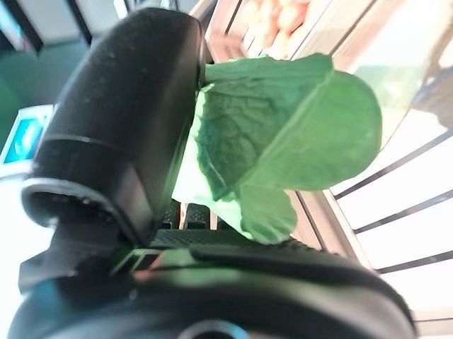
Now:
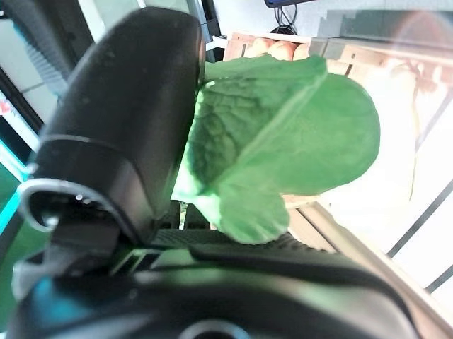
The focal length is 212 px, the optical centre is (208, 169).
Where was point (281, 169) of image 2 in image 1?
moved
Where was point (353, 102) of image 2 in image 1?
moved
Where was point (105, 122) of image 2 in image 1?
on the gripper
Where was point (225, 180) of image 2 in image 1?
moved
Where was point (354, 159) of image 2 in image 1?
moved
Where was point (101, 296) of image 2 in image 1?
on the gripper
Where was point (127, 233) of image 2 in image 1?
on the gripper
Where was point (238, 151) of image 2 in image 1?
moved
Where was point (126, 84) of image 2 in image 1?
on the gripper
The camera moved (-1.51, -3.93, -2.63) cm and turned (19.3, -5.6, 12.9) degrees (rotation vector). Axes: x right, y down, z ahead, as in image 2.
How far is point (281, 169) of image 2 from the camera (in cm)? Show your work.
Match in image 1: it moved, so can't triangulate
Depth ≈ 8.4 cm
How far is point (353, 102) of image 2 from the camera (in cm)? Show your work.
Match in image 1: it moved, so can't triangulate
Depth ≈ 8.6 cm
